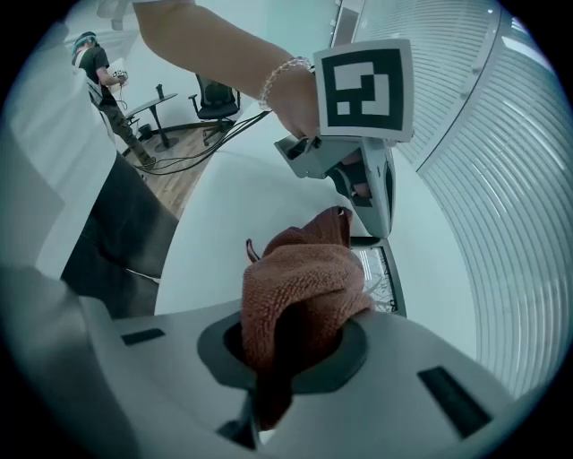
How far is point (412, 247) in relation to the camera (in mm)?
190

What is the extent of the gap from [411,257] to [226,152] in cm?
39.5

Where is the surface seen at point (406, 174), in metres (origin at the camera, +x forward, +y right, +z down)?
(0.319, 0.363, -0.163)

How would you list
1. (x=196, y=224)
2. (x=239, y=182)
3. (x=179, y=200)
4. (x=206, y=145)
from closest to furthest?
(x=196, y=224)
(x=239, y=182)
(x=179, y=200)
(x=206, y=145)

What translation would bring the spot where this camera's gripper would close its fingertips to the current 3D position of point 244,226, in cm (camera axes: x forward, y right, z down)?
(5.7, -4.5, -5.5)

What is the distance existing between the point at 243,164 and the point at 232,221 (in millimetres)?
125

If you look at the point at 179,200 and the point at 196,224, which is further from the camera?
the point at 179,200

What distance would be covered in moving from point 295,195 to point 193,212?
14.8 centimetres

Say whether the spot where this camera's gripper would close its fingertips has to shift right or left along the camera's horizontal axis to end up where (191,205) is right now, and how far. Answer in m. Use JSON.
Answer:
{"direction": "left", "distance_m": 0.129}

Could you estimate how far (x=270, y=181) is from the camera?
0.694ft

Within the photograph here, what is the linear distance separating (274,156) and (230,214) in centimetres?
15.6

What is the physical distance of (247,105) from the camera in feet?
5.110

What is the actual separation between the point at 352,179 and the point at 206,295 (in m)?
0.182

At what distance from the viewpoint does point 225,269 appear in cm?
13.3

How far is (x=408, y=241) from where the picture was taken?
19.5 cm

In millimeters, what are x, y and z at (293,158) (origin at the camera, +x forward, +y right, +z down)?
(141, 7, -78)

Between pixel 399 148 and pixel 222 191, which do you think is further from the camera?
pixel 399 148

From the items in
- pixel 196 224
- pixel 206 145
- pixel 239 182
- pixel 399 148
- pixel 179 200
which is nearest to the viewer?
pixel 196 224

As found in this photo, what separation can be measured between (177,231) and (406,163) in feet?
2.153

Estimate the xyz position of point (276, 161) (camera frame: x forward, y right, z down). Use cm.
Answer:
(24.1, -2.1, -12.5)

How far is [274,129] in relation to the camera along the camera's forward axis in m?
0.316

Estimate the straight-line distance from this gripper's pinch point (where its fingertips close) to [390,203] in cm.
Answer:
15.2

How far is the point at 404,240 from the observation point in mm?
195

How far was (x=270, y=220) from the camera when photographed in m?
0.173

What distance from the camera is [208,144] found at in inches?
57.68

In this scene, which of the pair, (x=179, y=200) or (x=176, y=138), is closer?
(x=179, y=200)
